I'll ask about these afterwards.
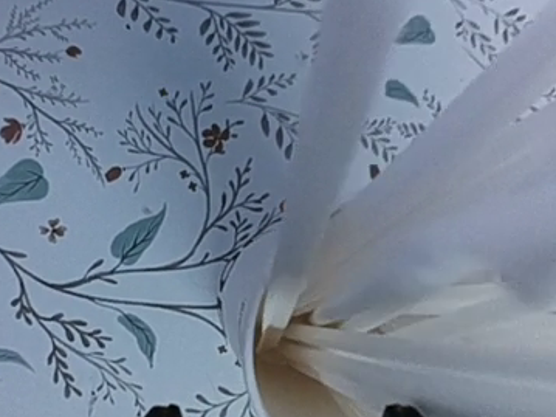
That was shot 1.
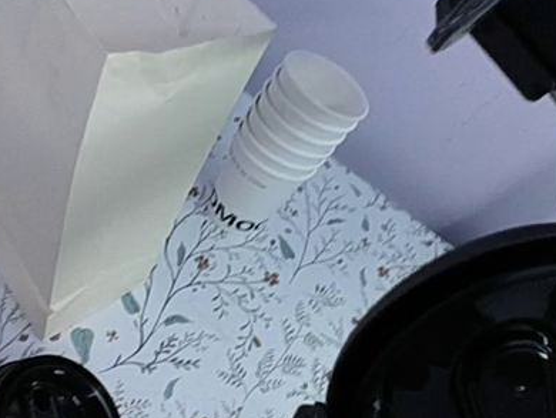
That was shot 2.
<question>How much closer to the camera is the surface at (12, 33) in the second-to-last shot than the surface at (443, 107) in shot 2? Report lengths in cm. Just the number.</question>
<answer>44.1</answer>
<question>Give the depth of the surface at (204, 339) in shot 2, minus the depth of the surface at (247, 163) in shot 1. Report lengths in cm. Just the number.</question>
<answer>16.7</answer>
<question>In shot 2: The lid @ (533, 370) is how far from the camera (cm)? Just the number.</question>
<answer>8.5</answer>
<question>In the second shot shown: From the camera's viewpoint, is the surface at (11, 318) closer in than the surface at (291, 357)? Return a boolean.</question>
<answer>true</answer>
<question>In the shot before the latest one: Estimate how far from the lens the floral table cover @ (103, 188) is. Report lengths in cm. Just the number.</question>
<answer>23.2</answer>
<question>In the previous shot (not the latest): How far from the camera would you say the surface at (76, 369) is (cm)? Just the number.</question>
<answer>22.5</answer>
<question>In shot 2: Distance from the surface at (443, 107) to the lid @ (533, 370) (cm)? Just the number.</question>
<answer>63.2</answer>
